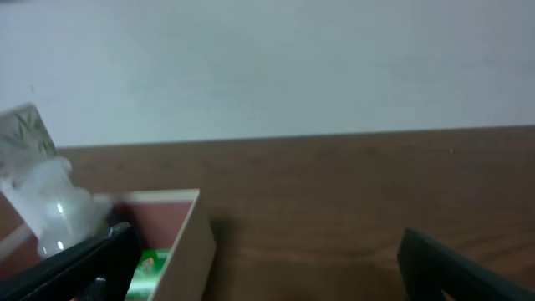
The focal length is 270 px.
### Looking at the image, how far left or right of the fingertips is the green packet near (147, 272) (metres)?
left by 0.127 metres

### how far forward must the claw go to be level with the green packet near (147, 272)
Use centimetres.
13.5 centimetres

